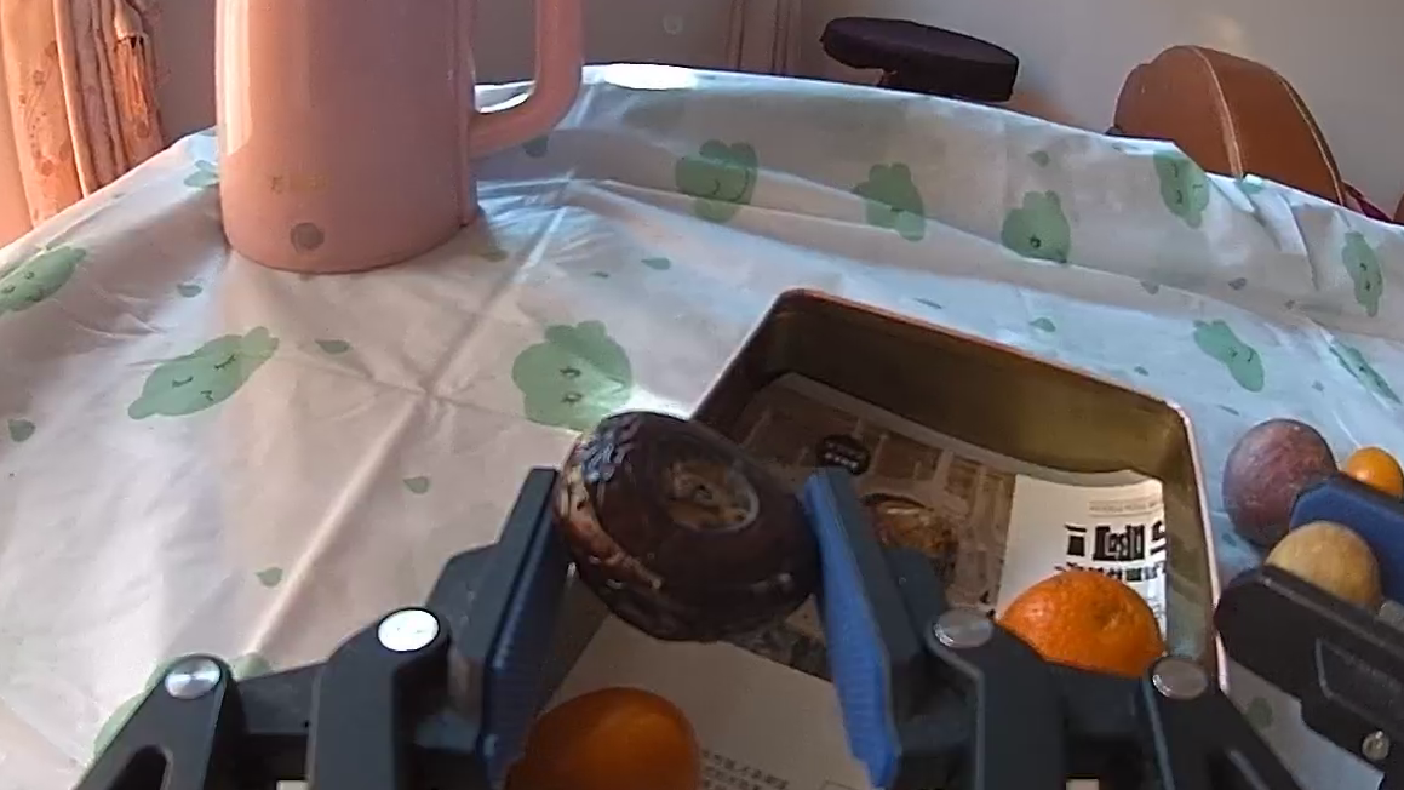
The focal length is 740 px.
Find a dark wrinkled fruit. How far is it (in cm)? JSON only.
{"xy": [691, 542], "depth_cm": 9.8}
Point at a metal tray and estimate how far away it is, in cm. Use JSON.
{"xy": [973, 354], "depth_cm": 23.2}
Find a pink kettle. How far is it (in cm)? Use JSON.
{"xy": [382, 45], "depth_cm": 29.4}
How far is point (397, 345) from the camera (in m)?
0.27
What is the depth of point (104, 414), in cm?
21.5
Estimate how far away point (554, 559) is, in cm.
9.8
